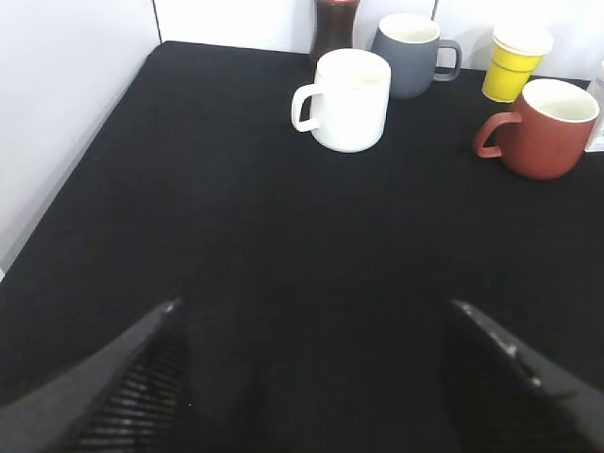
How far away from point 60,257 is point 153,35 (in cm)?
38.5

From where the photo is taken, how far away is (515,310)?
37.9 cm

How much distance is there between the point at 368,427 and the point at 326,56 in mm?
371

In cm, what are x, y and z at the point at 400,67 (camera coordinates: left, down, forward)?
(-12.0, -17.4, 56.6)

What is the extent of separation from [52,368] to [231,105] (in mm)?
349

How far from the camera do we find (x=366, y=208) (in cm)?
45.4

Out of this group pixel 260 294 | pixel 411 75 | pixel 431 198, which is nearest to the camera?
pixel 260 294

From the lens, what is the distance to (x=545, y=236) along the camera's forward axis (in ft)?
1.445

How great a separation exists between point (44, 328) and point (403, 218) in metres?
0.315

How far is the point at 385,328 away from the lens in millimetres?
361

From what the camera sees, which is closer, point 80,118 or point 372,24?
point 80,118

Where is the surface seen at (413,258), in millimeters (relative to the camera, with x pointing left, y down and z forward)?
(-99, 42, 413)

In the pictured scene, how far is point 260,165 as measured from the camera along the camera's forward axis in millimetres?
491

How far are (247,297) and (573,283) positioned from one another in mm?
278

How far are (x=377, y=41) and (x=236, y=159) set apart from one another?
23.8 cm

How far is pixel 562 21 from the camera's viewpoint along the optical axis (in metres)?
0.608

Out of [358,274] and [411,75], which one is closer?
[358,274]

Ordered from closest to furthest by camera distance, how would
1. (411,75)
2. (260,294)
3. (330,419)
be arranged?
(330,419)
(260,294)
(411,75)

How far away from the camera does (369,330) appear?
1.177ft

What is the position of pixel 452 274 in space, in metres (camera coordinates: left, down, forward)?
(-0.130, 0.055, 0.402)

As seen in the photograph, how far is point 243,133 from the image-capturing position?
0.528m

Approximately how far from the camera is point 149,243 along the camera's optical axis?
16.10 inches

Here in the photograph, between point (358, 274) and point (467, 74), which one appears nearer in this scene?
point (358, 274)
